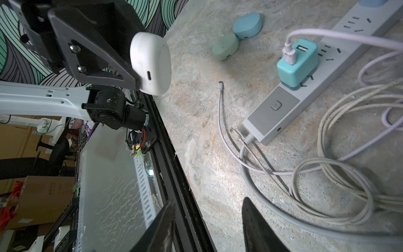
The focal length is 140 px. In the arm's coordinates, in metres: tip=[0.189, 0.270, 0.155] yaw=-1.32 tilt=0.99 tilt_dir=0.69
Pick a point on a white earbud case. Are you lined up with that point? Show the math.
White earbud case: pixel (152, 63)
Where the gripper would land if lowered straight down: (261, 196)
Offset right in the image ≈ -0.040 m
Offset up in the image ≈ 0.110 m
Image right, in the arm's axes = (cos(yaw), sin(yaw)) = (cos(-1.32), sin(-1.32)) = (0.248, -0.969)
Image up, in the arm's axes = (-sin(yaw), cos(yaw)) = (0.969, 0.248)
Move = offset right · image right + offset up · image up = -0.040 · (0.248, -0.969) + 0.110 · (0.969, 0.248) = (0.097, 0.066) m
Target = tip + move = (0.189, 0.270) + (0.097, 0.066) = (0.286, 0.336) m
Length of the move = √(0.097² + 0.066²) = 0.117 m
Lined up (within 0.02 m)? 0.117 ≥ 0.02, so no
